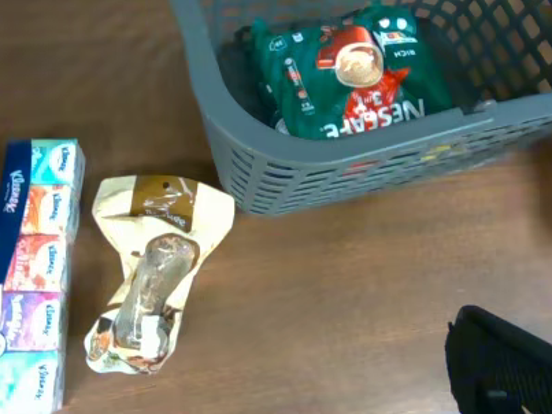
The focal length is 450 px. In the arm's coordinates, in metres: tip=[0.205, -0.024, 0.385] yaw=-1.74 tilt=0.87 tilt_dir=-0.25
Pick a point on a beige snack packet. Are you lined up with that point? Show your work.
Beige snack packet: pixel (165, 215)
Where the gripper would land if lowered vertically: (195, 361)
Offset right in the picture ≈ -0.038 m
Offset up in the picture ≈ 0.142 m
Picture right, in the arm's axes = (cos(yaw), sin(yaw)) = (cos(-1.74), sin(-1.74)) = (-0.168, -0.986)
Picture up, in the arm's axes = (-sin(yaw), cos(yaw)) = (0.986, -0.168)
Move = offset right * picture right + offset up * picture up = -0.038 * (-0.168, -0.986) + 0.142 * (0.986, -0.168) = (0.146, 0.014) m
Target = tip + move = (0.205, -0.024) + (0.146, 0.014) = (0.351, -0.010) m
Distance to move = sqrt(0.146^2 + 0.014^2) = 0.147 m
Lined up (within 0.02 m)? 0.147 >= 0.02, so no
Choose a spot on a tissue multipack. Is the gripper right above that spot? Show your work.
Tissue multipack: pixel (39, 195)
Where the gripper would land if lowered vertically: (195, 361)
Offset right in the picture ≈ -0.166 m
Offset up in the picture ≈ 0.153 m
Picture right, in the arm's axes = (cos(yaw), sin(yaw)) = (cos(-1.74), sin(-1.74)) = (-0.168, -0.986)
Picture up, in the arm's axes = (-sin(yaw), cos(yaw)) = (0.986, -0.168)
Move = offset right * picture right + offset up * picture up = -0.166 * (-0.168, -0.986) + 0.153 * (0.986, -0.168) = (0.179, 0.138) m
Target = tip + move = (0.205, -0.024) + (0.179, 0.138) = (0.384, 0.114) m
Distance to move = sqrt(0.179^2 + 0.138^2) = 0.226 m
Lined up (within 0.02 m)? 0.226 >= 0.02, so no
